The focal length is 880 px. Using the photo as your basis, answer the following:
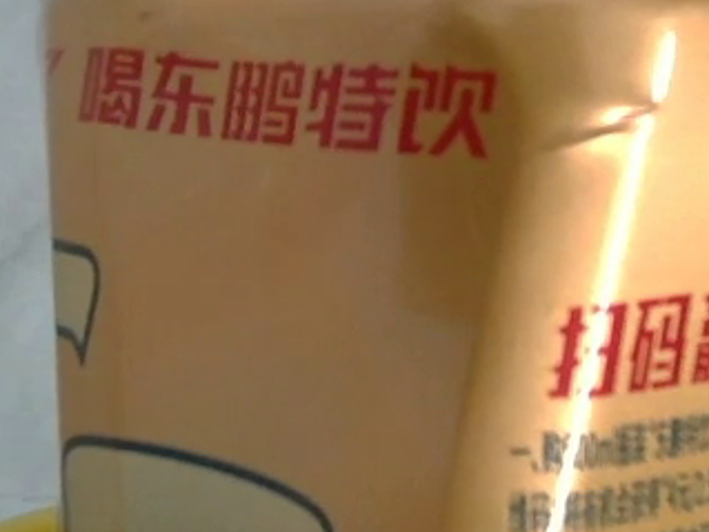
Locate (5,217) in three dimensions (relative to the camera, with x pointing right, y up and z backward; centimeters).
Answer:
(-10.2, 1.5, -26.4)

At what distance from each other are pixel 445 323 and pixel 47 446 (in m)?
0.222

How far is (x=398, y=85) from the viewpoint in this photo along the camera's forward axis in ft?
0.152

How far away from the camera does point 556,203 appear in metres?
0.045

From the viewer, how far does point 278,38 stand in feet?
0.157

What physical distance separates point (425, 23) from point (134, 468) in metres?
0.031

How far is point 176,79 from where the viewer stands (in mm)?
50

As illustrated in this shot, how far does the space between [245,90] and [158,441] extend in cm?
2.1

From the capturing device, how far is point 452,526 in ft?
0.155

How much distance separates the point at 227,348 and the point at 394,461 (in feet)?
0.037

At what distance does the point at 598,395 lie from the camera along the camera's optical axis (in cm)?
4.7

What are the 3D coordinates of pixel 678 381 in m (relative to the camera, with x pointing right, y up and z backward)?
(0.018, -0.006, -0.047)

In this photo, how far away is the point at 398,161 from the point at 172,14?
1.6 centimetres

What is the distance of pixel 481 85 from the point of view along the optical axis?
0.045 m

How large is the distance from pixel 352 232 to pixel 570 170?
1.2 cm

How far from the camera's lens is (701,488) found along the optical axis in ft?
0.158

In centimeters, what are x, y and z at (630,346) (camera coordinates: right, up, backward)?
(1.5, -0.4, -4.7)

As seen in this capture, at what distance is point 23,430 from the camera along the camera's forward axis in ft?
0.805
